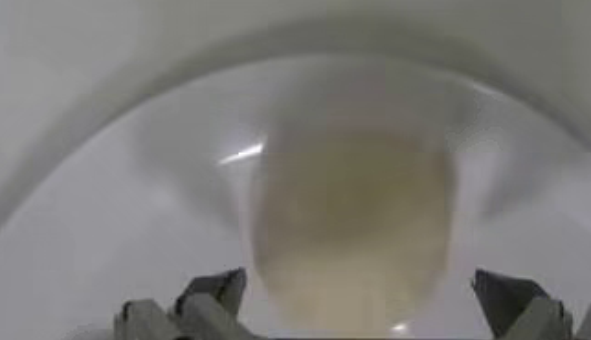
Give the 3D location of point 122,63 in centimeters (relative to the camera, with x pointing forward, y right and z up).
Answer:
(25.9, -7.3, 4.6)

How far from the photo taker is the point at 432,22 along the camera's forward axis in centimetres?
26.2

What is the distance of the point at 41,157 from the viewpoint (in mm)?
258

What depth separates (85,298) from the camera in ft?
0.80

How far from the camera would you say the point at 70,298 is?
243 mm

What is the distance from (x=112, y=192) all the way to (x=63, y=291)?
0.04 meters

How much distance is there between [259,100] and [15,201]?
11.2 centimetres

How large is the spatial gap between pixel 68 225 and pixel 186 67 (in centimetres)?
8.0

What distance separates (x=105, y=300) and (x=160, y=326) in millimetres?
91

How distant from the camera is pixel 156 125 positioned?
236 mm

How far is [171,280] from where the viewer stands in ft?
0.82

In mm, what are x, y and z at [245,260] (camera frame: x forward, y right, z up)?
(253, -20, -37)

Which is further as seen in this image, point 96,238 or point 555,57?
point 555,57

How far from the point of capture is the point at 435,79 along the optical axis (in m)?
0.24

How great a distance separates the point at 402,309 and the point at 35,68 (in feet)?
0.61

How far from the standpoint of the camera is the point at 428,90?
0.24 meters

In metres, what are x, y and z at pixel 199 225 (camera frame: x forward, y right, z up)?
(0.249, -0.039, -0.022)

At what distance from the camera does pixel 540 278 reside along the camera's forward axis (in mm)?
256

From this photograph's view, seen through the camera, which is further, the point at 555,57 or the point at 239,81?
the point at 555,57

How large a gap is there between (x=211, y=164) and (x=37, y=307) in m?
0.09

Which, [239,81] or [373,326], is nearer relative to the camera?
[239,81]
